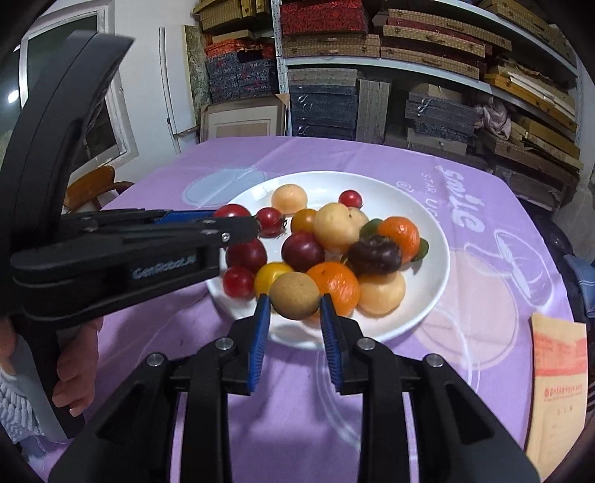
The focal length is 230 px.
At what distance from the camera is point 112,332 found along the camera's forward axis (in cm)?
17.9

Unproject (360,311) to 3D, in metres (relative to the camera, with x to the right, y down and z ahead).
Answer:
(0.057, 0.057, 0.184)

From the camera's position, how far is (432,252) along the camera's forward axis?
0.670ft

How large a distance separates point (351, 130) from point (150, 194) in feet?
3.668

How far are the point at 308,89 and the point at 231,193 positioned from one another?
42.51 inches

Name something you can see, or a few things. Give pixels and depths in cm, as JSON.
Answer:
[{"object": "tan fruit", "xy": [294, 295], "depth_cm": 11.8}]

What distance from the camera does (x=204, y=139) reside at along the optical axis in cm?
138.8

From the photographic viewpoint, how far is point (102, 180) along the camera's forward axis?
2.467ft

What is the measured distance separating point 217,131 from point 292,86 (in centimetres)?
57.5

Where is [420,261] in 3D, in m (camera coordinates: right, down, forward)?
(0.131, 0.018, 0.211)

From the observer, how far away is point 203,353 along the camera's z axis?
0.070 meters

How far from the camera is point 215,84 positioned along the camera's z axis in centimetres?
127.1

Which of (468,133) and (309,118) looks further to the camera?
(309,118)

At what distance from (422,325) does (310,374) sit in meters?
0.109

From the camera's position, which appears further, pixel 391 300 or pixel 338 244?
pixel 338 244

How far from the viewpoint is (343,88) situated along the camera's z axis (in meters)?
1.010

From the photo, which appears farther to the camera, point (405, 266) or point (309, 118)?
point (309, 118)

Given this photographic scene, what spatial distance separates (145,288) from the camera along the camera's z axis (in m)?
0.062
